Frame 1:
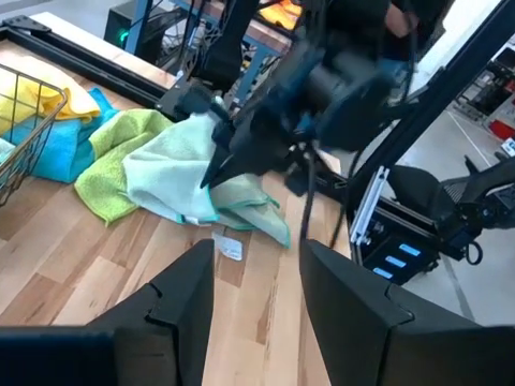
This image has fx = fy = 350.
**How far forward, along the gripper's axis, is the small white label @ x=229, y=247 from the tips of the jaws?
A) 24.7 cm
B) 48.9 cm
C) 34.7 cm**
C

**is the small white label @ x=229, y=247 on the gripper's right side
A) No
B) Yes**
A

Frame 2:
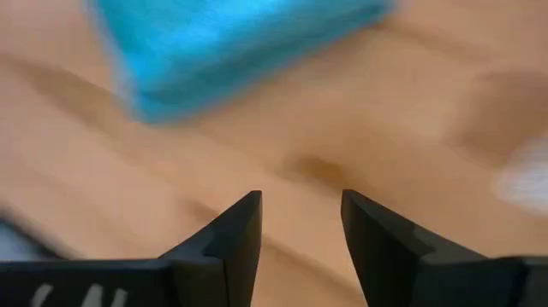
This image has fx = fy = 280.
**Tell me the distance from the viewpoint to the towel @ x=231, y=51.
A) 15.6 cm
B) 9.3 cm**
A

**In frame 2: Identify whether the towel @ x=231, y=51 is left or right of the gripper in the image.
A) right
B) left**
B

